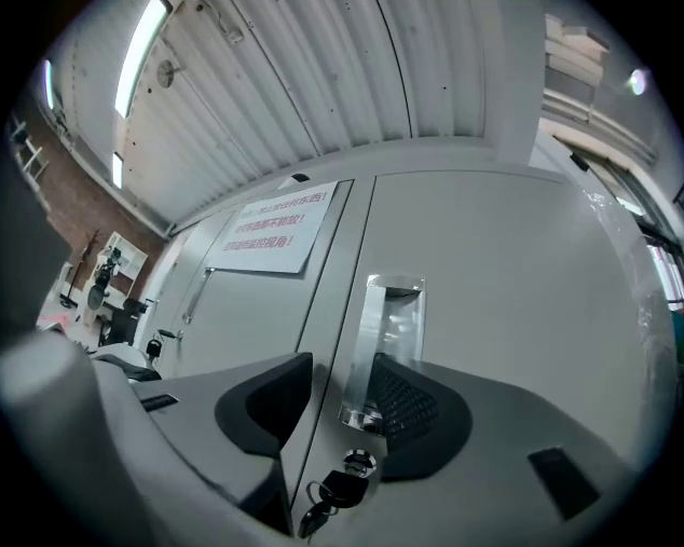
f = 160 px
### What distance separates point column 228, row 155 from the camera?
48.0 in

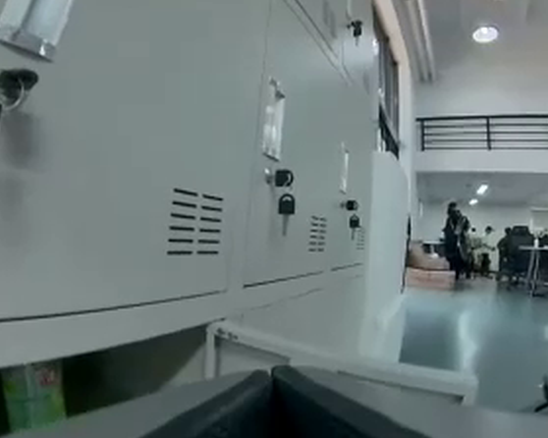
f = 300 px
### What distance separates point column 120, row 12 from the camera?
7.4 in

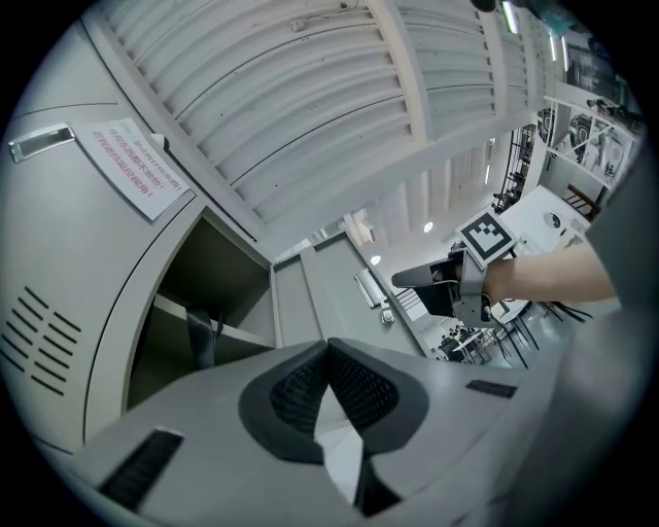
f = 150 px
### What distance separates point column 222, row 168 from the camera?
39.7 in

